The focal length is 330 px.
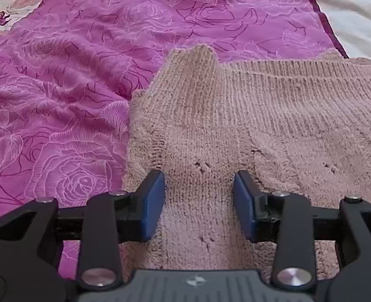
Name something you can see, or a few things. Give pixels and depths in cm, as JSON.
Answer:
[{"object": "pale pink knitted sweater", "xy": [330, 124], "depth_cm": 19.3}, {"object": "magenta rose-print quilt", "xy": [109, 22], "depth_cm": 36.4}]

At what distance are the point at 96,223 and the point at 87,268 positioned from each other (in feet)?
0.066

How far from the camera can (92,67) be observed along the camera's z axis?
285mm

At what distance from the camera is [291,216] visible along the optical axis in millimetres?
90

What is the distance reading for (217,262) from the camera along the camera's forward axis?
0.450 feet

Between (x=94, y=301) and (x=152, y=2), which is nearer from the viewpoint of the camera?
(x=94, y=301)

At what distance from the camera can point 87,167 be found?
8.31 inches

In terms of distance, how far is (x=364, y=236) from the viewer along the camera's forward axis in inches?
2.90

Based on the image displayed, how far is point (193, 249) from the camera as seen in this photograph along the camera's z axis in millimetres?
141

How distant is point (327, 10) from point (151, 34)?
21.2 centimetres

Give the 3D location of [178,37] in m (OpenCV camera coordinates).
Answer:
(-0.008, -0.112, 0.317)

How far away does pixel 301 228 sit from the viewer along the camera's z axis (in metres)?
0.083

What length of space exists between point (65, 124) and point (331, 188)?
0.629 feet

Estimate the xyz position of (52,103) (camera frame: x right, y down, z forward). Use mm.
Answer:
(-110, -36, 254)

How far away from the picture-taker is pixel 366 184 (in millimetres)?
154

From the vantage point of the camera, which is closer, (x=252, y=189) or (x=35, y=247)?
(x=35, y=247)

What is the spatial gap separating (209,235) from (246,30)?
24.3 centimetres

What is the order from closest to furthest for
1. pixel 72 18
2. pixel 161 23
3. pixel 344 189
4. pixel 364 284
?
pixel 364 284 → pixel 344 189 → pixel 161 23 → pixel 72 18
